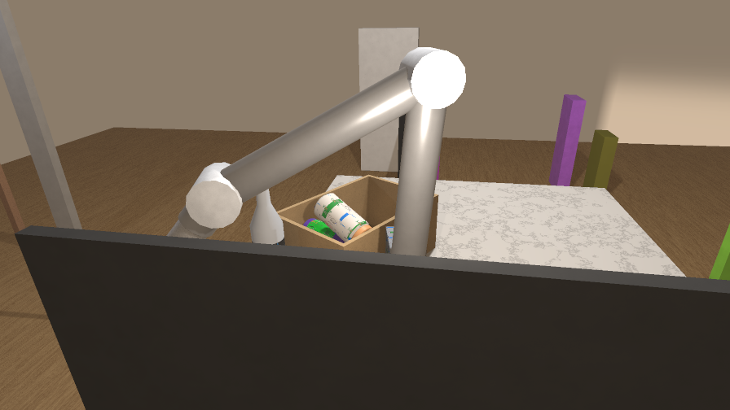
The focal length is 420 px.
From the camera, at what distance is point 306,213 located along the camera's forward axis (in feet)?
3.77

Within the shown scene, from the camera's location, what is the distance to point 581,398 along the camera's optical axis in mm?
402

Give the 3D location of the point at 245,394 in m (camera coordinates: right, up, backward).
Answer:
(-0.139, -0.220, -0.486)

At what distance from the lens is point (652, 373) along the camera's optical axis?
14.84 inches

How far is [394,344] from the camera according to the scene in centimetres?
41.6

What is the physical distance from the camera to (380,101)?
2.125 feet

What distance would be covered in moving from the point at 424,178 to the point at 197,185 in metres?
0.37

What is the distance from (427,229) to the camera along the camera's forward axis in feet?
2.49

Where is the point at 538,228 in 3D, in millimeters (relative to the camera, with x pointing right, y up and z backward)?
(556, -77, -1335)

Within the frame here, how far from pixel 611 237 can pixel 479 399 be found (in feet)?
3.51

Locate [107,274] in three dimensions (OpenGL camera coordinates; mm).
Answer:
(-276, -75, -447)

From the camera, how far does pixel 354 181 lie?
1.27 meters

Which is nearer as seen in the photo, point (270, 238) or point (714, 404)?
point (714, 404)

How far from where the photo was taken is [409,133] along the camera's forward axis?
68.6 cm

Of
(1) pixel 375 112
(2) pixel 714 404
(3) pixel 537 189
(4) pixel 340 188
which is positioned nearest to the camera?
(2) pixel 714 404

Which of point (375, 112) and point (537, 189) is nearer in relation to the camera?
point (375, 112)

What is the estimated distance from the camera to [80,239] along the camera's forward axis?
1.420ft

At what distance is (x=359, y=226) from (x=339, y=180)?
2.660 ft

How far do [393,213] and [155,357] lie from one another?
0.88 meters

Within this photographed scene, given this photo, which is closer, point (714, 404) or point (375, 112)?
point (714, 404)

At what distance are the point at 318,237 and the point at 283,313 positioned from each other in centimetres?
53.8

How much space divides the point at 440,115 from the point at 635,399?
1.473 ft

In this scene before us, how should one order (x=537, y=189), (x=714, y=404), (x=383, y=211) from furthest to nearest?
1. (x=537, y=189)
2. (x=383, y=211)
3. (x=714, y=404)
